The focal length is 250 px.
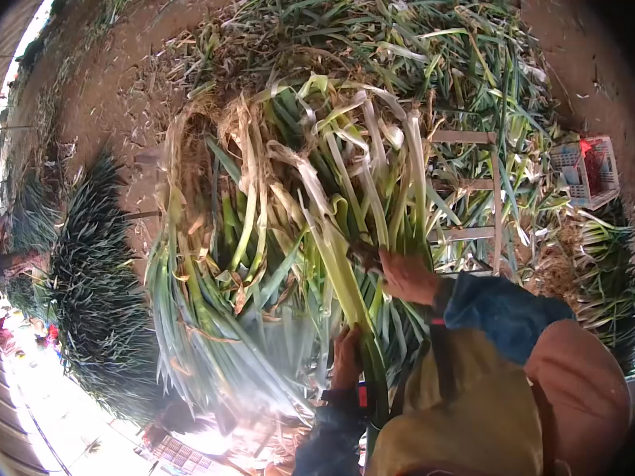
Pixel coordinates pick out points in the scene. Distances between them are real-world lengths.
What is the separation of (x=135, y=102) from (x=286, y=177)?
154.2 cm

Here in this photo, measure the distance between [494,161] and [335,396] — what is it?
0.87 metres

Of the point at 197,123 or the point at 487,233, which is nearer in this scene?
the point at 197,123

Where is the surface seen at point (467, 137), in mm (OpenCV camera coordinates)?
(556, -370, 722)

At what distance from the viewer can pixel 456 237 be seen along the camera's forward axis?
739 millimetres

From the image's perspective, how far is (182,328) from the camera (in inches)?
21.43

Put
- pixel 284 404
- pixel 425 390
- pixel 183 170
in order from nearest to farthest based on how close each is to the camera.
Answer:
pixel 425 390 → pixel 183 170 → pixel 284 404

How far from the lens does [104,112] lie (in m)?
1.20

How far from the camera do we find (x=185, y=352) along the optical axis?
56.5 cm

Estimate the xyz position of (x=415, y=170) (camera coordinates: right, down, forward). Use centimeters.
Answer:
(26.6, -18.1, 60.4)

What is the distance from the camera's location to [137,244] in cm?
131.6

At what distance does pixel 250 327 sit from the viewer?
0.59 meters

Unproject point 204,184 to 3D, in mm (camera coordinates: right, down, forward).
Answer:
(-294, -141, 579)

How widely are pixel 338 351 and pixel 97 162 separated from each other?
6.787ft

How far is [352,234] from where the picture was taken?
0.59 meters

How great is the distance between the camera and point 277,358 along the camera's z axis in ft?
2.13

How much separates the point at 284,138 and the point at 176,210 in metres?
0.33

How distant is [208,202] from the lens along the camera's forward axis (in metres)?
0.57

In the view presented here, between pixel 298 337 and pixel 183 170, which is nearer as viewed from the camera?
pixel 183 170

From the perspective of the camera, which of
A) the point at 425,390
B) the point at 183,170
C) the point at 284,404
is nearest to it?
the point at 425,390

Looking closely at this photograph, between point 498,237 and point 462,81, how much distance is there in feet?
2.22

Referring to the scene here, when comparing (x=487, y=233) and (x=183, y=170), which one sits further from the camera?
(x=487, y=233)

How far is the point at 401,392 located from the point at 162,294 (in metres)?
0.62
